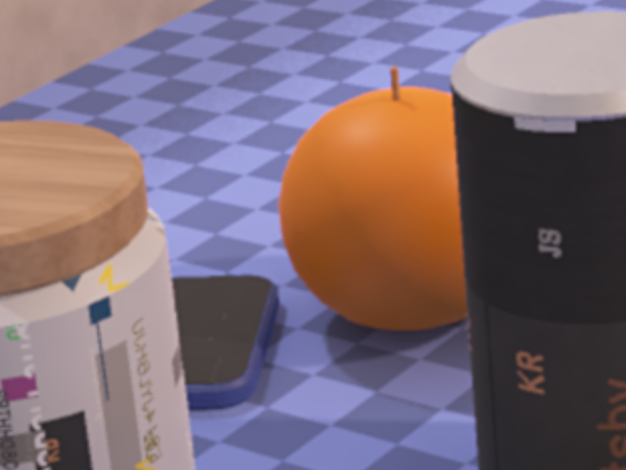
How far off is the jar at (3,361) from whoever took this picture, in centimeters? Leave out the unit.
52.8

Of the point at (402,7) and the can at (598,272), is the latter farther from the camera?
nope

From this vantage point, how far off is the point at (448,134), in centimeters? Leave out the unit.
69.0

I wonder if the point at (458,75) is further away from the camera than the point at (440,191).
nope

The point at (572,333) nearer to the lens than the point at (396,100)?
yep

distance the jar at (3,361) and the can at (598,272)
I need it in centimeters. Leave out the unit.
14.5

